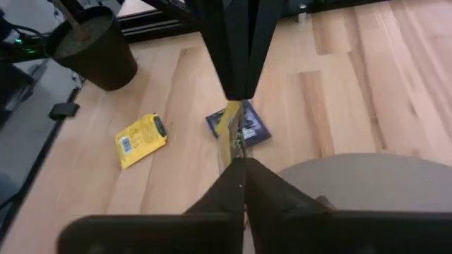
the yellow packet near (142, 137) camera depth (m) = 0.330
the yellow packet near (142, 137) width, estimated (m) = 0.074
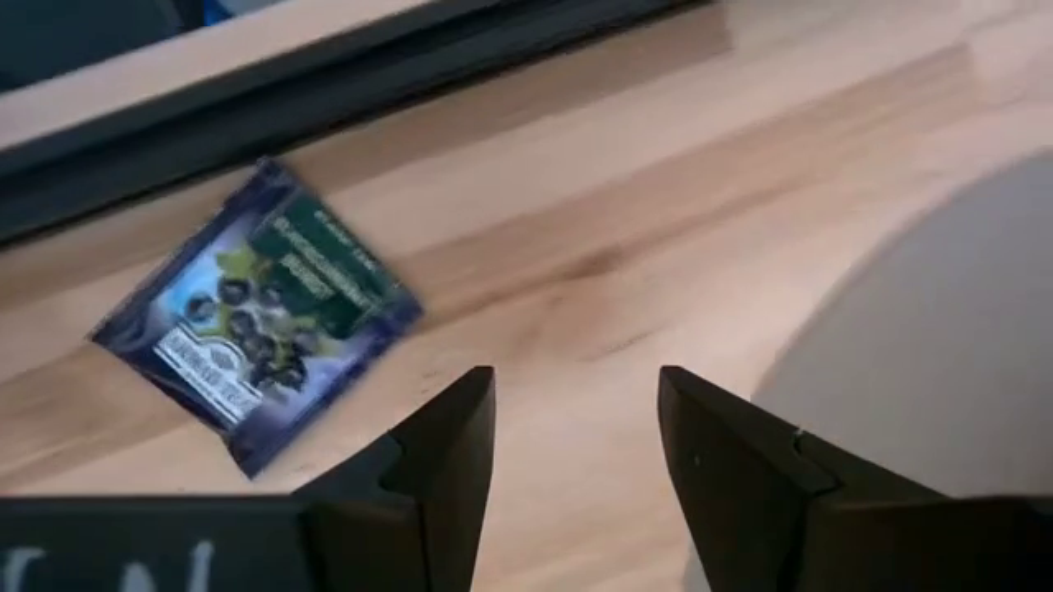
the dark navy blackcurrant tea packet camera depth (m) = 0.161
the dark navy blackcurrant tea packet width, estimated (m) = 0.073
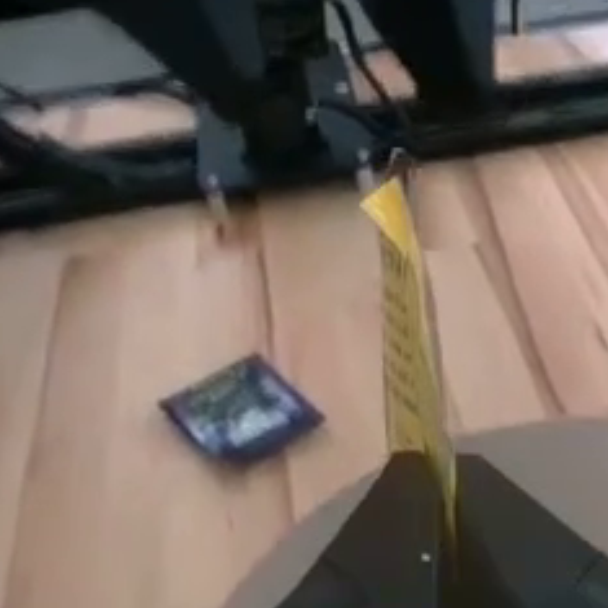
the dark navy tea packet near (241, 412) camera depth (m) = 0.443
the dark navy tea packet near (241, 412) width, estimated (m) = 0.059
